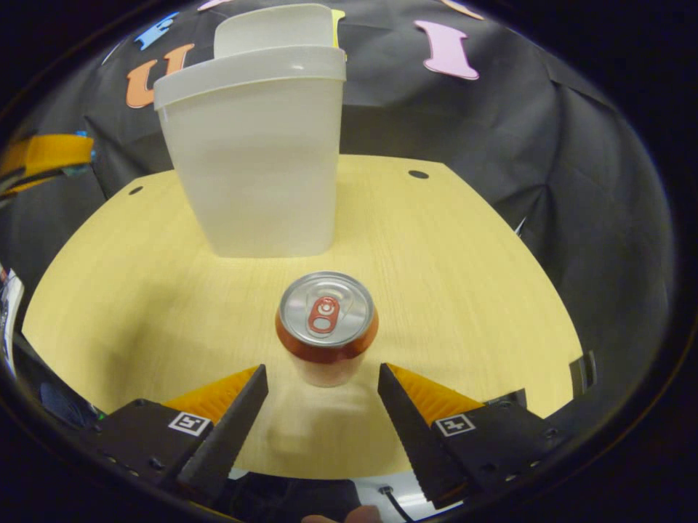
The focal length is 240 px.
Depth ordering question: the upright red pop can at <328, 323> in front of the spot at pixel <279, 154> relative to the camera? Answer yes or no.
yes
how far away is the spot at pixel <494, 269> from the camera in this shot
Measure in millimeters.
It's 304 mm away.
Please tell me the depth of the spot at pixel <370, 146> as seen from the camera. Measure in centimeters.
The depth is 60.1 cm.
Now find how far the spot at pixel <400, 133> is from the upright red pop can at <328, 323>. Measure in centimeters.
I get 66.0 cm.
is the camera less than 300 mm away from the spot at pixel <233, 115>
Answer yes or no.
yes
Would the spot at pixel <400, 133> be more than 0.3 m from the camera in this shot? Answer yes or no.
yes
